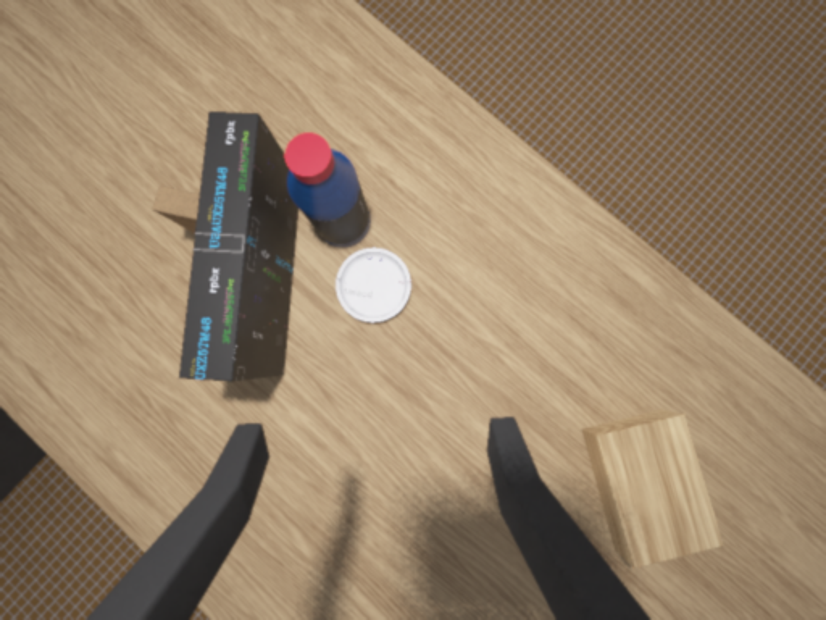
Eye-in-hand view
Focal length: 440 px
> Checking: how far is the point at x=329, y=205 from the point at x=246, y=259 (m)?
0.07
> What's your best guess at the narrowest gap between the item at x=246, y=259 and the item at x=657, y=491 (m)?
0.28
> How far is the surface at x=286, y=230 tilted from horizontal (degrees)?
90
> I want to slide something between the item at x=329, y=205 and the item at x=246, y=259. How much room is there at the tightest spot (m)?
0.02
